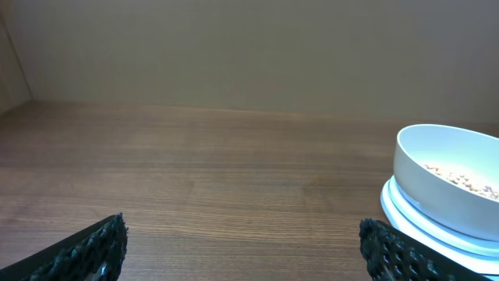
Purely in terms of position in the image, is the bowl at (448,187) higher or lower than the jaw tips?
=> higher
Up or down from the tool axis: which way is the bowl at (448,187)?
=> down
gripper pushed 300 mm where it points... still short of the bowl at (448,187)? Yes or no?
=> no
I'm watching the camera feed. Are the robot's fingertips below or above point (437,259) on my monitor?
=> above
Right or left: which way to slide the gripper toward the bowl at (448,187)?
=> right
